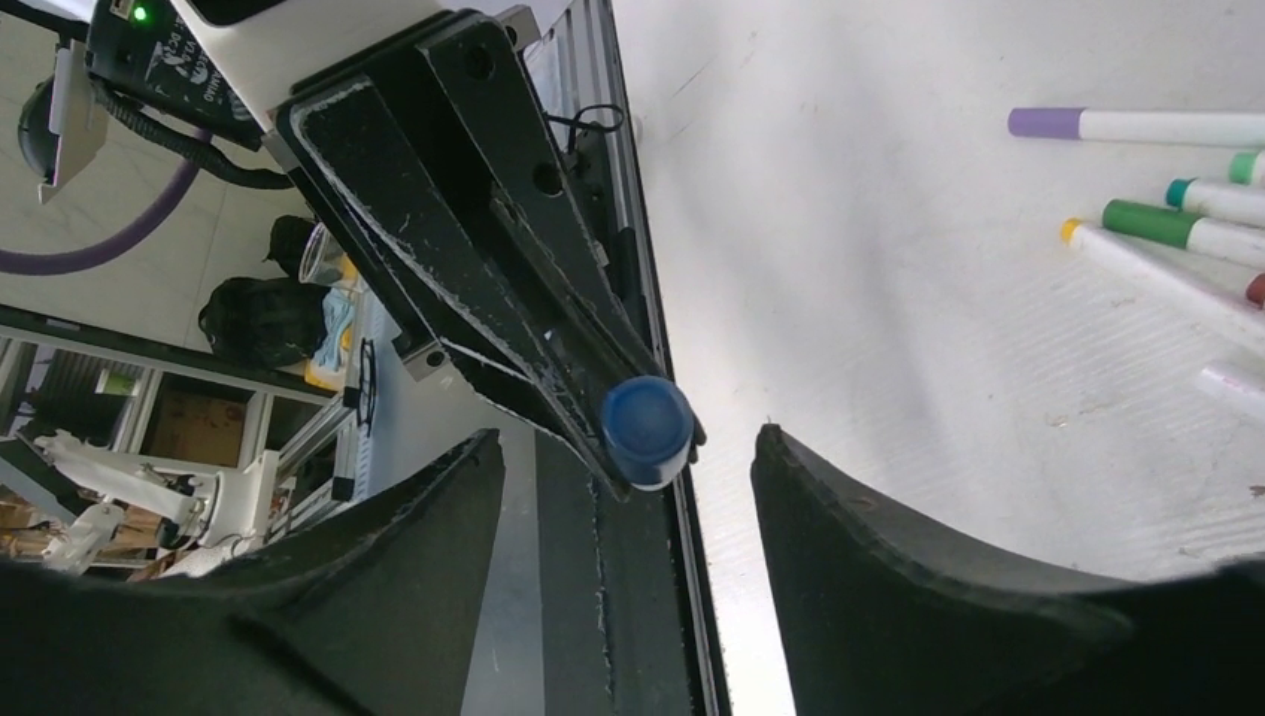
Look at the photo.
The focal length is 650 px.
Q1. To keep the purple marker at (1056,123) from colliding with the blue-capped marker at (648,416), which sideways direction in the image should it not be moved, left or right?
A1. Left.

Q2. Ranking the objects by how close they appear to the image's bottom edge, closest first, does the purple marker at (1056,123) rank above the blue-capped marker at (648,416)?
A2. No.

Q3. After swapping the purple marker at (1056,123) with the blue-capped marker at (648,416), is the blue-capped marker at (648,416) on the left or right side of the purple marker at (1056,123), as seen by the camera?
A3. Right.

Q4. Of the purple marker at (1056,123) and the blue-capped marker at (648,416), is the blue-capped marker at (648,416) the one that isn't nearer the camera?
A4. No.

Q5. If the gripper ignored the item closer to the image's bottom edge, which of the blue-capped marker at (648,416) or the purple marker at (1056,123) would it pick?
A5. The purple marker.

